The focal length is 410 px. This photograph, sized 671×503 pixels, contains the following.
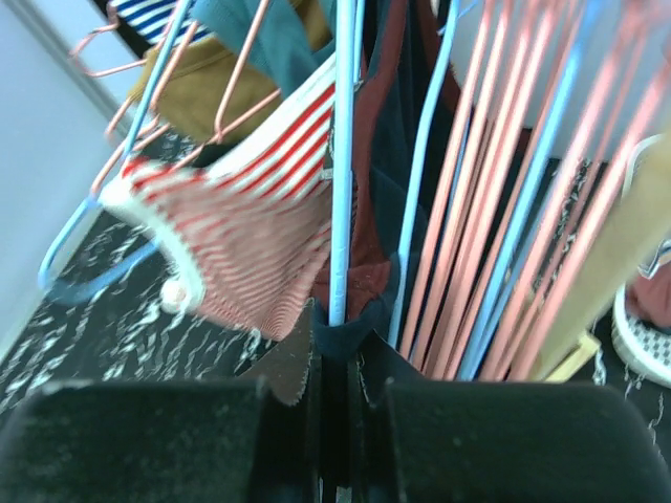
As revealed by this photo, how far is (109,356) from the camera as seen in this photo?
2.144 ft

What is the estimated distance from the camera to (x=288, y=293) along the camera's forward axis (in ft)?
1.226

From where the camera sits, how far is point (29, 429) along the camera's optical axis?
0.031 meters

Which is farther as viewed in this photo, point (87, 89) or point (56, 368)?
point (87, 89)

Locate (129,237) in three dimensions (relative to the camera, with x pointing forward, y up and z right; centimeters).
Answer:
(77.5, 3.5, -39.9)

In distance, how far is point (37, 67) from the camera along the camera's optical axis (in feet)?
2.432

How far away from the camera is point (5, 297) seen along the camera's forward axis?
748mm

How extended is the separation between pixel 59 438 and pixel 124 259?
81.2 centimetres

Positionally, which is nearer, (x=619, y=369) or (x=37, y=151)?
(x=619, y=369)

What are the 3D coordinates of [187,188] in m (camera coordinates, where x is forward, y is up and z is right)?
(0.242, 0.040, -0.090)

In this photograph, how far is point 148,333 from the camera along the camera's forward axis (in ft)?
2.170

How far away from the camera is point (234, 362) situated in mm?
608

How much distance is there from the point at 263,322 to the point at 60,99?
71.3cm

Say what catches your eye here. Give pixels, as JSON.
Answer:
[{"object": "blue hanger", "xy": [337, 156]}]

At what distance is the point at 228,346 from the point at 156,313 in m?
0.150

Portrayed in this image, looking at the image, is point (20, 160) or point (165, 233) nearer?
point (165, 233)

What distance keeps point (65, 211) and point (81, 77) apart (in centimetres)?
27.1

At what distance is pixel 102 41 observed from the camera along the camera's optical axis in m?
0.741
